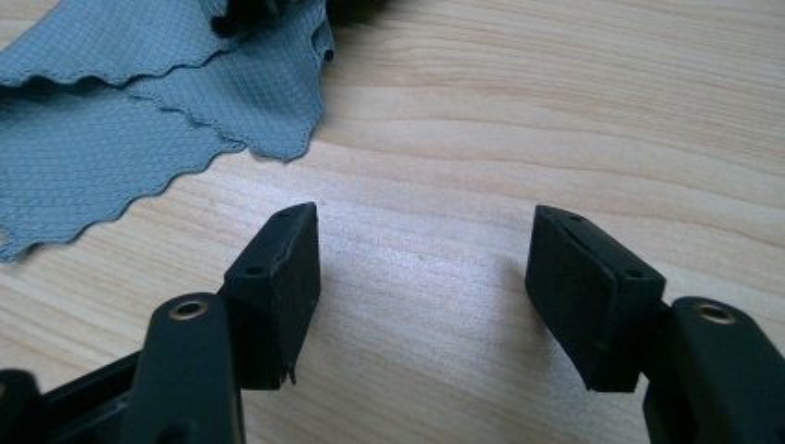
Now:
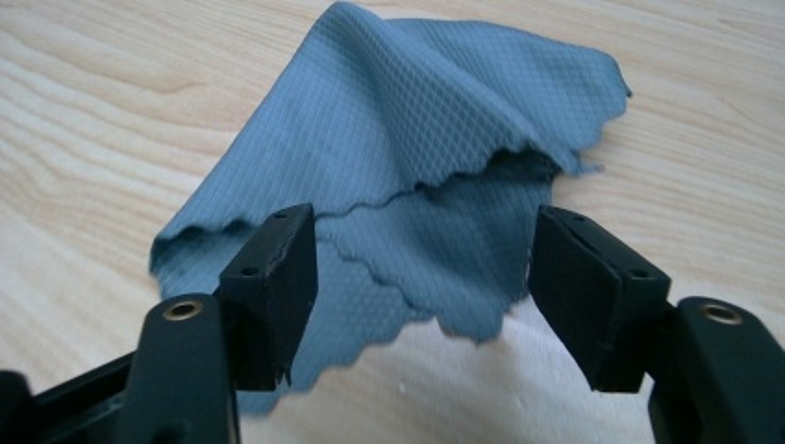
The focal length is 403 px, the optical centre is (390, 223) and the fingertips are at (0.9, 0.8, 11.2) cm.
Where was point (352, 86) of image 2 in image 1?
out of view
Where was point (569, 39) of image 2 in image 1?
out of view
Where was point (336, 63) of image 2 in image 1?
out of view
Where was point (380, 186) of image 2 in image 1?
[200, 49]
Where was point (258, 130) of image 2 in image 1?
[69, 6]
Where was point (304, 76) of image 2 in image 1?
out of view
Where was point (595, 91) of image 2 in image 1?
out of view
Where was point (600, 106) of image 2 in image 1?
out of view
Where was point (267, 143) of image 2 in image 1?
[78, 15]
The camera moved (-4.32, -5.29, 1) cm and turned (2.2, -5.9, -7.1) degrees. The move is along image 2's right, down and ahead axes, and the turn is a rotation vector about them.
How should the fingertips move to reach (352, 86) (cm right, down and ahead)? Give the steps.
In image 1: out of view, so can't triangulate
Depth: about 16.4 cm
Right of the camera = (x - centre x) * depth / focal length = (352 - 390) * 16.4 / 403 = -1.5 cm
Down from the camera = (y - centre y) * depth / focal length = (86 - 223) * 16.4 / 403 = -5.6 cm
Offset = (right, down, depth) - fingertips = (-1.5, -5.6, 16.4) - (0.9, 0.8, 11.2) = (-2.4, -6.4, 5.2) cm
Between the fingers? no
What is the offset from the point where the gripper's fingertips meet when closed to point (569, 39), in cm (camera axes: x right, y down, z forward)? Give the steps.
In image 1: out of view, so can't triangulate
Depth: about 19.5 cm
Right of the camera = (x - centre x) * depth / focal length = (569 - 390) * 19.5 / 403 = 8.7 cm
Down from the camera = (y - centre y) * depth / focal length = (39 - 223) * 19.5 / 403 = -8.9 cm
Offset = (right, down, depth) - fingertips = (8.7, -8.9, 19.5) - (0.9, 0.8, 11.2) = (7.8, -9.7, 8.3) cm
Between the fingers? no
